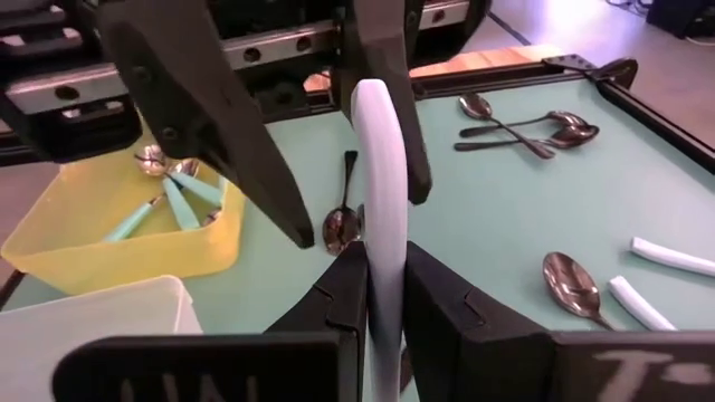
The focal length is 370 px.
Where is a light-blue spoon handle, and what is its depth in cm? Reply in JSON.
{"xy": [380, 168], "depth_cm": 8.4}
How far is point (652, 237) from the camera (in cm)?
33.4
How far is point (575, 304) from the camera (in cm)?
28.2
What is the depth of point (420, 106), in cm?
54.9
